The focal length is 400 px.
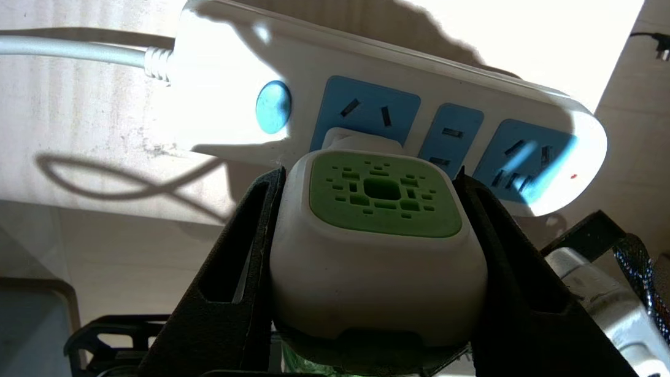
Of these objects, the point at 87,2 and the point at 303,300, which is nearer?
the point at 303,300

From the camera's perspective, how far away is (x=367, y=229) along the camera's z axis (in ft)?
0.25

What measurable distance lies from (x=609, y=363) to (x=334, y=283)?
0.153 ft

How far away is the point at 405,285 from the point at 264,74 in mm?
84

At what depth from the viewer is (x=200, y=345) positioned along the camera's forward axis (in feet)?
0.21

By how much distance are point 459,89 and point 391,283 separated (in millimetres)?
84

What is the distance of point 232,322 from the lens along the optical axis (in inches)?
2.66

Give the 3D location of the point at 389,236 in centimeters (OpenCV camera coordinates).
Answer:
(1.1, 0.9, 7.6)

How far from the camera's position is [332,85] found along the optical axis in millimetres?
128

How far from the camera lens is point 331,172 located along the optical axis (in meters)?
0.09

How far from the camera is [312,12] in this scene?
6.84 inches

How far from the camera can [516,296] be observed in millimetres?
71

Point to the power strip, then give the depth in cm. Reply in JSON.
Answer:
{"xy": [371, 100], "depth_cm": 13.1}

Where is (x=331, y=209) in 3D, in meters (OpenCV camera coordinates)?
(-0.001, 0.004, 0.080)

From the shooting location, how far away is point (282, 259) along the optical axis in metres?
0.08

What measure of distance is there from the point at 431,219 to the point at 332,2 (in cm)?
12.8

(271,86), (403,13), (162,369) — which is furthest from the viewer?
(403,13)
